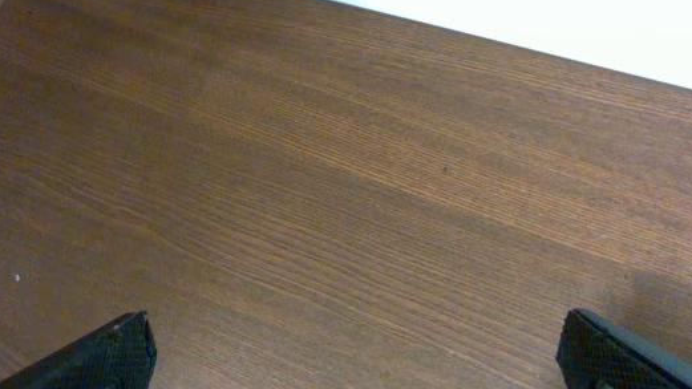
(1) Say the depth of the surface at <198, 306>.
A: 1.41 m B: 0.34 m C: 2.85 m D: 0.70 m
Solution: B
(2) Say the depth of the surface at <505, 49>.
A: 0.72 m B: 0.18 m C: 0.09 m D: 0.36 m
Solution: D
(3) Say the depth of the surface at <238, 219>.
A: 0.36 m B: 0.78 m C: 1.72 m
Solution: A
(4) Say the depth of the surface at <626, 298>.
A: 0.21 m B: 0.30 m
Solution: B
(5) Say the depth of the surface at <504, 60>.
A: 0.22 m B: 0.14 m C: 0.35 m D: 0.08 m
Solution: C
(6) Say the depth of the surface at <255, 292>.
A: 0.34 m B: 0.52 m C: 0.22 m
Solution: A
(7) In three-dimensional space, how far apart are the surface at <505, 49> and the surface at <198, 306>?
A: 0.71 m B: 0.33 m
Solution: B
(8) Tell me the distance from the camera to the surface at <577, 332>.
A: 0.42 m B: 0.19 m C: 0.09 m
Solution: C
